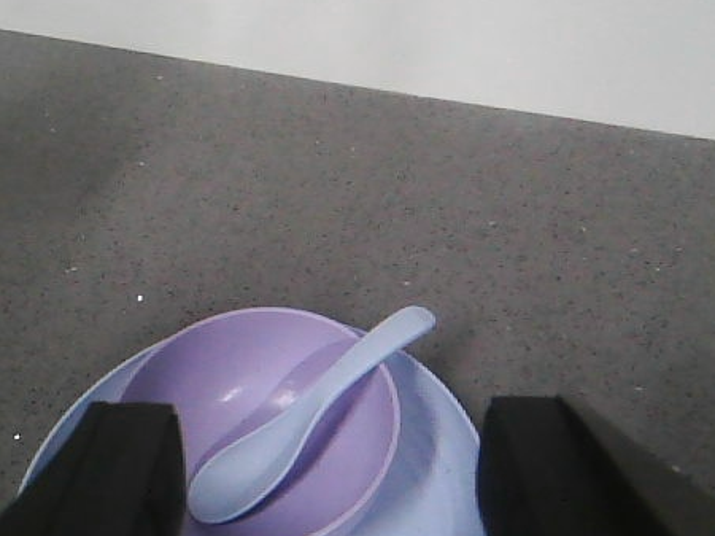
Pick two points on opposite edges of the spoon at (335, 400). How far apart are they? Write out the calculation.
True span ≈ 15.1 cm
Endpoints: (192, 516), (436, 319)
Span in pixels = √((436 - 192)² + (516 - 319)²) = 314 px
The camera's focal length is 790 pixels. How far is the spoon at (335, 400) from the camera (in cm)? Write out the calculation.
Depth = focal length · true span / span in pixels = 790 · 15.1 / 314 = 38.0 cm
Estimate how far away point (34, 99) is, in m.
0.69
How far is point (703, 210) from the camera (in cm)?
54.0
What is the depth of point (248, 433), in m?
0.41
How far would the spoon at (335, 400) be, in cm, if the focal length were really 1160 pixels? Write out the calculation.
Depth = focal length · true span / span in pixels = 1160 · 15.1 / 314 = 55.8 cm
